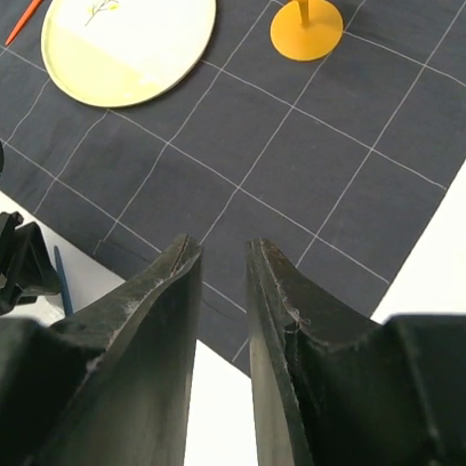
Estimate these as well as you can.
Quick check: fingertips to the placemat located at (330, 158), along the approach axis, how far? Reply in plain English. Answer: Something like 21cm.
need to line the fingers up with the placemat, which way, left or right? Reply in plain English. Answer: Right, judging by the image.
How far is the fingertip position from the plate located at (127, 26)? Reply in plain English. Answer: 43cm away.
